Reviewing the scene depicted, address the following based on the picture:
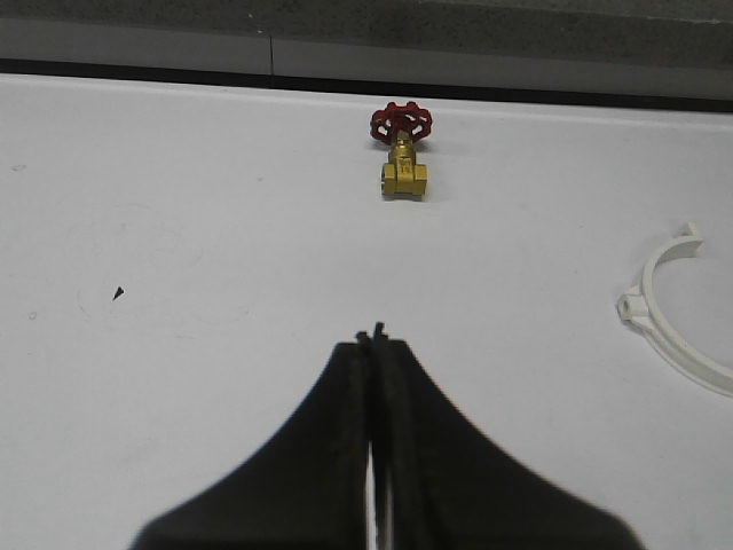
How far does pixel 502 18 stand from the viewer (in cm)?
46.5

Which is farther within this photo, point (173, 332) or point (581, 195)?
point (581, 195)

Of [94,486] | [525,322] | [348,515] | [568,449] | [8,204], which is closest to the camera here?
[348,515]

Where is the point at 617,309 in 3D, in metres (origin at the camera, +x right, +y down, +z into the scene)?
(0.178, 0.043, 0.401)

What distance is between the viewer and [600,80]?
0.533m

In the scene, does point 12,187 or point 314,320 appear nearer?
point 314,320

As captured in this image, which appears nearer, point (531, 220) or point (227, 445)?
point (227, 445)

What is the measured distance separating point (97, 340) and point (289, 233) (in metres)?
0.147

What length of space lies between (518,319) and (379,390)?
29.9cm

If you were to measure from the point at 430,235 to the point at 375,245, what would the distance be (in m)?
0.044

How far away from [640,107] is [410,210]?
11.12 inches

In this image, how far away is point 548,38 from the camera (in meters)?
0.481

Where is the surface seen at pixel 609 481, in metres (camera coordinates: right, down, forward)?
(0.139, 0.133, 0.326)

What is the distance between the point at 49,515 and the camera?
0.294m

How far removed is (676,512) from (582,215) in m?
0.223

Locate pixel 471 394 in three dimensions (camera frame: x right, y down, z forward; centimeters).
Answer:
(6.5, 9.1, 35.3)

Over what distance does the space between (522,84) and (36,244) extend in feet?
1.419

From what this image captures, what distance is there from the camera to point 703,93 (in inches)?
21.55

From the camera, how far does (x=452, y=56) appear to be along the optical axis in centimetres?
50.9

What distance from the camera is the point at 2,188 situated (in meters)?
0.426

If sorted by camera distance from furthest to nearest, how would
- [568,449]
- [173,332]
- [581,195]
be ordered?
[581,195] → [173,332] → [568,449]

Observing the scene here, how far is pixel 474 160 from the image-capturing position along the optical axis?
0.487m

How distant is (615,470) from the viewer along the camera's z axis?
1.083 ft
